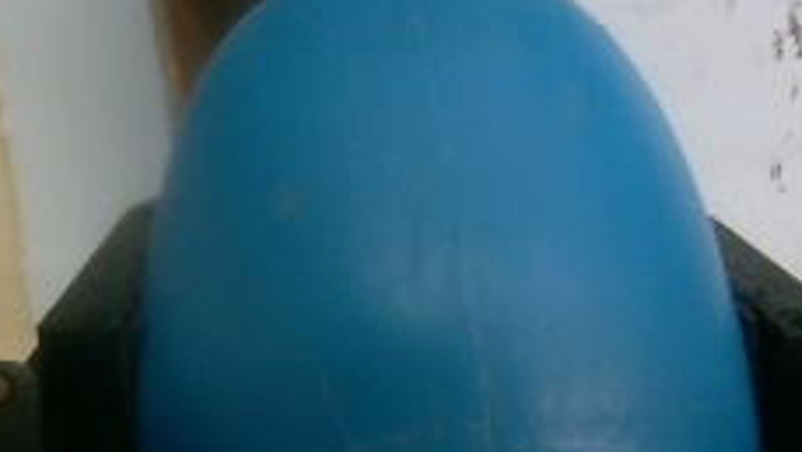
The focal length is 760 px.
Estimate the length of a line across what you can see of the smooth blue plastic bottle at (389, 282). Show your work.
Real size ≈ 5.8 cm
Opposite edges: (149, 291), (720, 271)
Apparent size = √((720 - 149)² + (291 - 271)²) = 571 px
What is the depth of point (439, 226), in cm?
7.0
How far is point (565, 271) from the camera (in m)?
0.069
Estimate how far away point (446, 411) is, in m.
0.063
